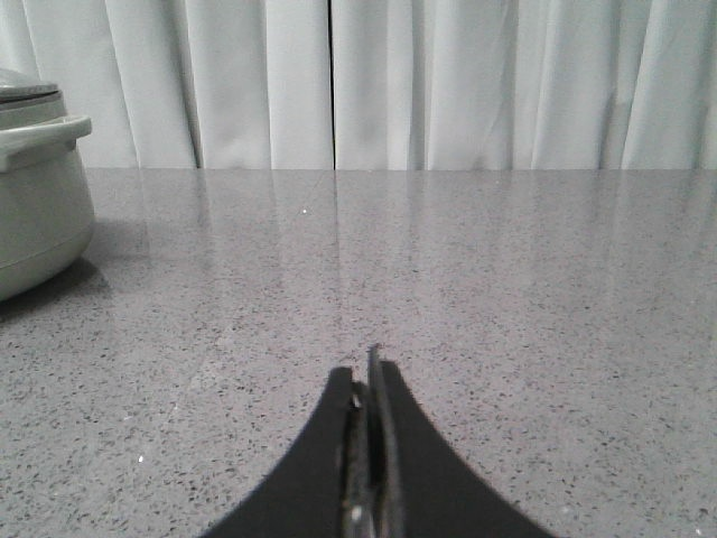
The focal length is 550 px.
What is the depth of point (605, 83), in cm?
69.3
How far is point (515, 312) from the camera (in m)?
0.370
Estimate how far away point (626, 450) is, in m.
0.246
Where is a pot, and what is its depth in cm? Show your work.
Location: (34, 191)
Endpoints: (47, 83), (47, 279)
Size in pixels = 279 - 83 = 196 px
Physical size: about 13.9 cm
Depth = focal length * physical size / size in pixels = 550 * 13.9 / 196 = 39.0 cm
